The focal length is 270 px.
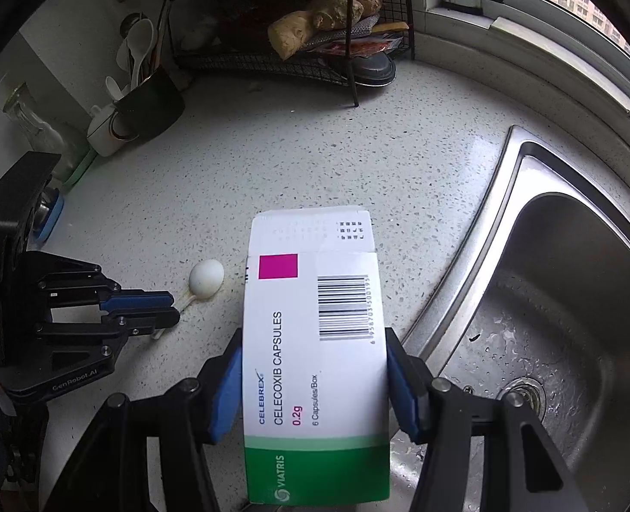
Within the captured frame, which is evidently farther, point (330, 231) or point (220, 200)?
point (220, 200)

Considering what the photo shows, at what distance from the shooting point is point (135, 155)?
0.309m

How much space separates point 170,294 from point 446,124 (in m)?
0.288

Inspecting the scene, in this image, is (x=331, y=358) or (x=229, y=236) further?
(x=229, y=236)

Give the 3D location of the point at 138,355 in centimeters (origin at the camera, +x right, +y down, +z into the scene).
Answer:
(-15.1, 8.3, 17.5)

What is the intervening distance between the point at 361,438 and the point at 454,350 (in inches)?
3.73

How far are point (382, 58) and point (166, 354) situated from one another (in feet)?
1.137

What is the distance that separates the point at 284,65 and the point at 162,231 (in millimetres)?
236

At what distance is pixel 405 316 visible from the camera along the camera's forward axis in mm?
151

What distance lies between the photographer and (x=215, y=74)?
0.364 meters

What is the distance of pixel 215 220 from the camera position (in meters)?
0.213

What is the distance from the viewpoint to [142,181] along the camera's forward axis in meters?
0.270

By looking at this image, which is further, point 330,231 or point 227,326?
point 227,326

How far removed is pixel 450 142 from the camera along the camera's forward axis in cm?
20.3

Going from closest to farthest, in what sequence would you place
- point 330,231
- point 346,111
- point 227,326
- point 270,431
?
point 270,431, point 330,231, point 227,326, point 346,111

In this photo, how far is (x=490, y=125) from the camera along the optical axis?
0.674 ft

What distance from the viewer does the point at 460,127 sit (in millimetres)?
209

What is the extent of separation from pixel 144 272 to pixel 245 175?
0.431 feet

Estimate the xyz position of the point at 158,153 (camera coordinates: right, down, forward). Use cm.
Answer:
(-21.0, -14.0, 28.9)

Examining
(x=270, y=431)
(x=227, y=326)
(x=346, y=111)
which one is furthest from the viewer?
(x=346, y=111)

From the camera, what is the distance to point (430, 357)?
0.454 feet

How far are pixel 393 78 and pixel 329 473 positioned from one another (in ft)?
1.077

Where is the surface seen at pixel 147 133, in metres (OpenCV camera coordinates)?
(-0.255, -0.189, 0.310)
